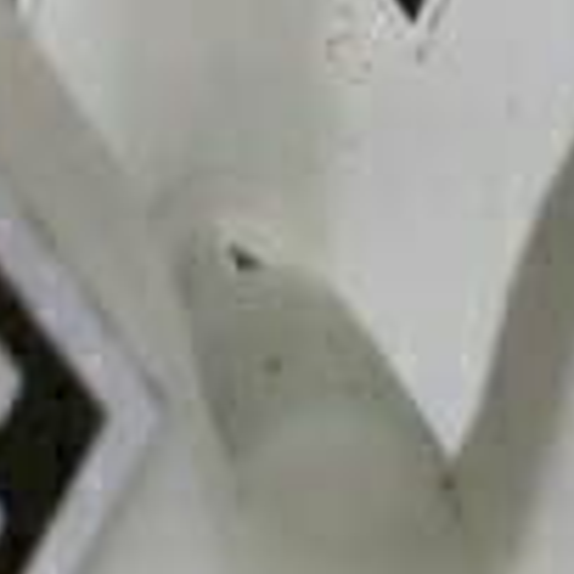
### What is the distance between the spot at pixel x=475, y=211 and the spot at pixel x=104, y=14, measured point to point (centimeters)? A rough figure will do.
Approximately 8 centimeters.

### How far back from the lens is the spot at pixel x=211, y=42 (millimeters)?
173 millimeters or so.

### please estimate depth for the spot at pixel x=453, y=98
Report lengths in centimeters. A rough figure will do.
The spot at pixel x=453, y=98 sits about 18 centimeters away.

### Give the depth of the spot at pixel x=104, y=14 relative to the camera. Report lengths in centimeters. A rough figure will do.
17 centimeters from the camera.

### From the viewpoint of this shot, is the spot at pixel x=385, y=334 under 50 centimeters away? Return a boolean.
True

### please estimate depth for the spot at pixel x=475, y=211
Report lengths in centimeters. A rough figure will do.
Roughly 19 centimeters.

